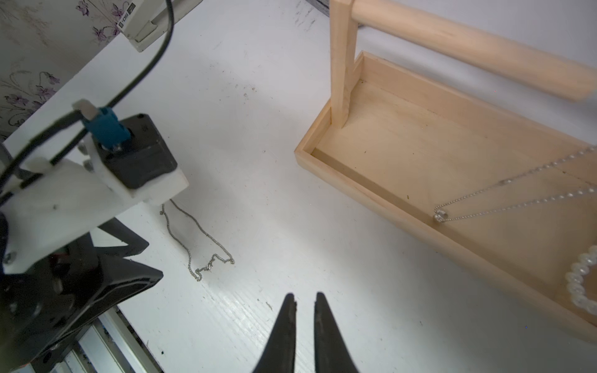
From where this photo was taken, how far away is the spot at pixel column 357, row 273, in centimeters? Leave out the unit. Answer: 22.5
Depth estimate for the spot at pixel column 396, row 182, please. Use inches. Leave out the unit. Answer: 9.6
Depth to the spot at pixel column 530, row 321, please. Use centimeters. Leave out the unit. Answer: 19.6
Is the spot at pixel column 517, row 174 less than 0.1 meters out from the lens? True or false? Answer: False
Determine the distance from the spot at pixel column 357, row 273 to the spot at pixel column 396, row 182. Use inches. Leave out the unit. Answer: 4.2
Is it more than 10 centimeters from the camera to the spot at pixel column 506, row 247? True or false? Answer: True
